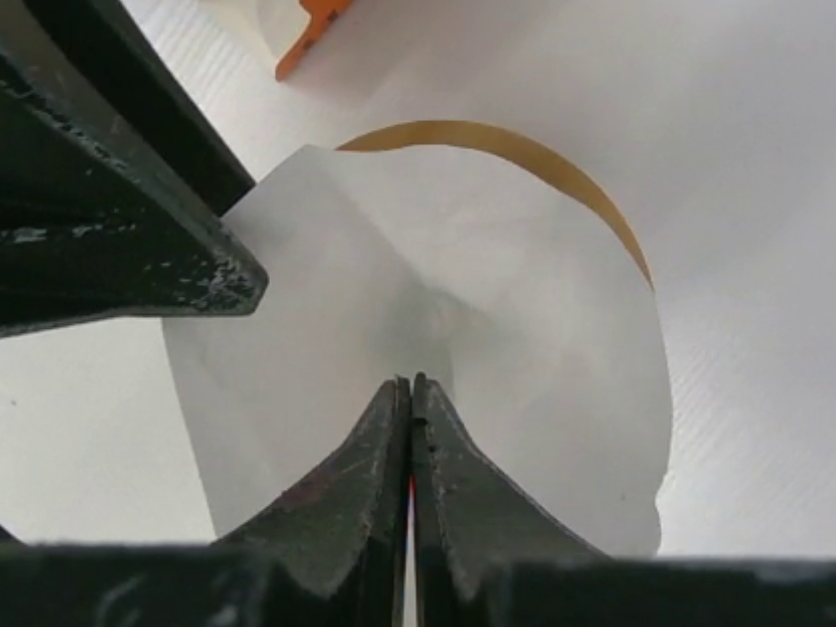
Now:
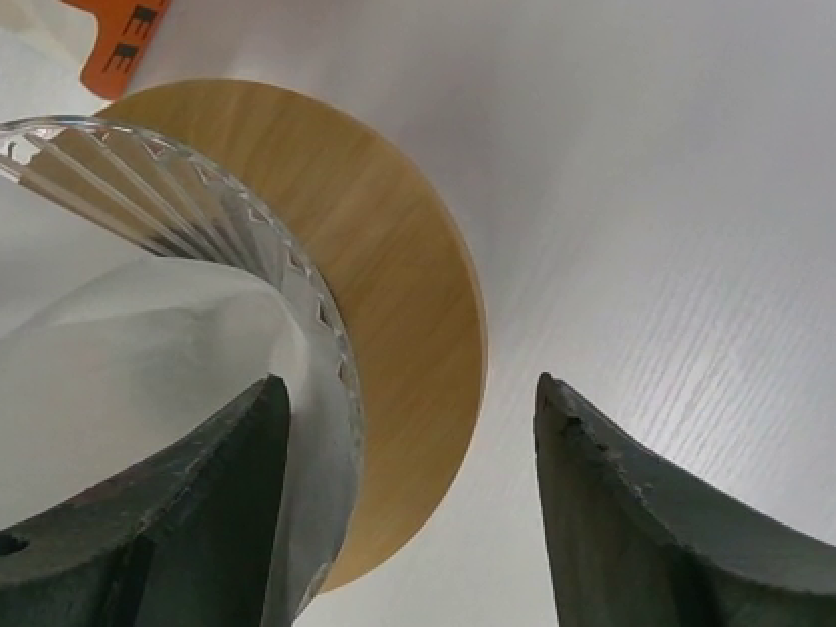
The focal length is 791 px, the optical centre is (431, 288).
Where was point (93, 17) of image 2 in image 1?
[309, 18]
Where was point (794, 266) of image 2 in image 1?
[824, 346]
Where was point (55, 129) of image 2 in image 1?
moved
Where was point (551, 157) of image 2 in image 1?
[646, 214]
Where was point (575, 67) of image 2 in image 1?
[683, 144]
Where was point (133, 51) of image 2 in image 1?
[311, 43]
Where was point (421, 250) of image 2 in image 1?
moved
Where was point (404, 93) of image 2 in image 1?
[534, 132]
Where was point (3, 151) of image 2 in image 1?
moved
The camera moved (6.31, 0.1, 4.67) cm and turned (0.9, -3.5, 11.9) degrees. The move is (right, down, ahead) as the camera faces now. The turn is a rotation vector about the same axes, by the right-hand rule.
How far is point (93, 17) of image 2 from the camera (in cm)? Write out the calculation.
In image 1: (309, 18)
Lens distortion: small
Without the rotation = (309, 18) rotated by (-0.9, 3.5, -11.9) degrees = (307, 60)
Parallax in x = 307 − 93 = 214 px
Pixels from centre = 307 − 431 = -124 px
Depth = (focal length × move right − pixels from centre × move ahead) / parallax = (791 × 6.31 − (-124) × 4.67) / 214 = (4991.21 − (-579.08)) / 214 = 5570.29 / 214 = 26.0 cm
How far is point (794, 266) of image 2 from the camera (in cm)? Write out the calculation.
In image 1: (824, 346)
Lens distortion: small
Without the rotation = (824, 346) rotated by (-0.9, 3.5, -11.9) degrees = (891, 270)
Parallax in x = 891 − 794 = 97 px
Pixels from centre = 891 − 431 = 460 px
Depth = (focal length × move right − pixels from centre × move ahead) / parallax = (791 × 6.31 − 460 × 4.67) / 97 = (4991.21 − 2148.2) / 97 = 2843.01 / 97 = 29.3 cm
